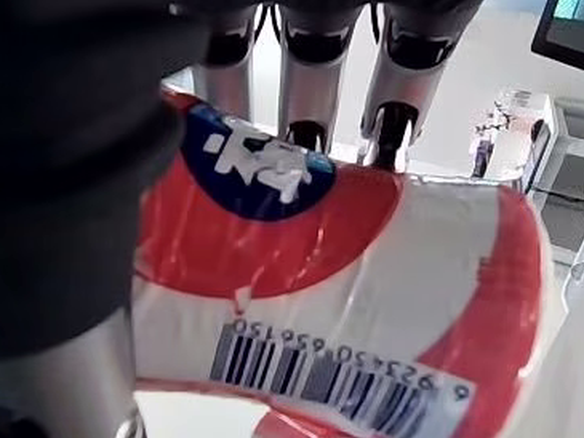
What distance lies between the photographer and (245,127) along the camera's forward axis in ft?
0.338

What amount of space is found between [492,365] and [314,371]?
0.110 ft

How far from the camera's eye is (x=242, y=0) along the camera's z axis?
0.088m

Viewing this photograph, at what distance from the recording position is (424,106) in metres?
0.148

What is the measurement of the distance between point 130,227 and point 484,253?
7.1 centimetres

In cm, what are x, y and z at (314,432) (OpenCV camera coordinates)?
(0.5, 5.3, 12.0)

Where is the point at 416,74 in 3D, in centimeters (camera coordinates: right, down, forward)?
(3.2, -3.8, 13.5)

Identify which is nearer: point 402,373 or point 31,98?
point 31,98

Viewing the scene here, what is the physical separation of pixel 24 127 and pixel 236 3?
0.056 m

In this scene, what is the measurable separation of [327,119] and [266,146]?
59mm

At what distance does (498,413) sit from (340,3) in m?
0.083

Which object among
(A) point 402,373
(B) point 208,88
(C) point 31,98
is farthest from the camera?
(B) point 208,88

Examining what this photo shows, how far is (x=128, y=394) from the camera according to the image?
77 millimetres

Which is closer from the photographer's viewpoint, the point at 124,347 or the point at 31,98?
the point at 31,98

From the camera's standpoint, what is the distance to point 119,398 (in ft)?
0.244

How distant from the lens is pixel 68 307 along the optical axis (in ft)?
0.197

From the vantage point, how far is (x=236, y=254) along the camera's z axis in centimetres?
9.5

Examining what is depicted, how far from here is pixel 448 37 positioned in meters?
0.121

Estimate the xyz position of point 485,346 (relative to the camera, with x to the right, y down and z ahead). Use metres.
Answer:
(0.036, 0.024, 0.098)

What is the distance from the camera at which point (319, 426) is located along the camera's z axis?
0.339 ft

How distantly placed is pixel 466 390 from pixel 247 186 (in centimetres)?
5.8

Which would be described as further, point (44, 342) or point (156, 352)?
point (156, 352)

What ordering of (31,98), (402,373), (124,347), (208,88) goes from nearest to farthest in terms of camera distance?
(31,98)
(124,347)
(402,373)
(208,88)
